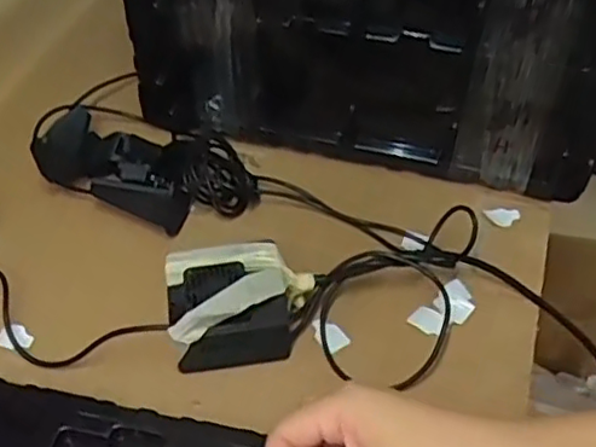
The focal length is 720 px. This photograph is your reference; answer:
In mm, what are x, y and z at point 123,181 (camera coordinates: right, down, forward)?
(-135, -32, 553)

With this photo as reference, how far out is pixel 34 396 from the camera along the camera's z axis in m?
0.450

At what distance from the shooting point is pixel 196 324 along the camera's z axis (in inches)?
17.64

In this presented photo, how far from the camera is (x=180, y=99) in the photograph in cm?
61.4

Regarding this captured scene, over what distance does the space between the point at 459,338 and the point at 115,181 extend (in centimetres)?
28.1

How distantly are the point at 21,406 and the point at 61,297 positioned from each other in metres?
0.094

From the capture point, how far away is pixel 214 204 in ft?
1.861

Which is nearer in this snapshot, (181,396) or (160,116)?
(181,396)

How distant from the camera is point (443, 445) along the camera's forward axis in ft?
1.096

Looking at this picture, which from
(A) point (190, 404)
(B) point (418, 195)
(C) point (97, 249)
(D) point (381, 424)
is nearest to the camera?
(D) point (381, 424)

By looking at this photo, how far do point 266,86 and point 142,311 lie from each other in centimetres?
21.2

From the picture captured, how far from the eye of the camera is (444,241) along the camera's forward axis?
531 millimetres

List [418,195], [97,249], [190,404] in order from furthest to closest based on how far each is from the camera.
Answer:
[418,195] → [97,249] → [190,404]

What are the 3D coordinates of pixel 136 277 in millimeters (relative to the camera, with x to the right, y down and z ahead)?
(-118, 39, 519)

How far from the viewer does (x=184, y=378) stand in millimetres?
477

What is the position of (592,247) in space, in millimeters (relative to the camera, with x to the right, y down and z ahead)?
(360, 29, 904)

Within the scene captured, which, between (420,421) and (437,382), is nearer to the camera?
(420,421)

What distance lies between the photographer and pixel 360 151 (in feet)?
1.983

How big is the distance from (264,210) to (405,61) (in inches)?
6.96

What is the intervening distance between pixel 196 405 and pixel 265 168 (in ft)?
0.754

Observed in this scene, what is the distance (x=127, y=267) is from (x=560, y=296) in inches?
25.39

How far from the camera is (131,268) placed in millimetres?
526
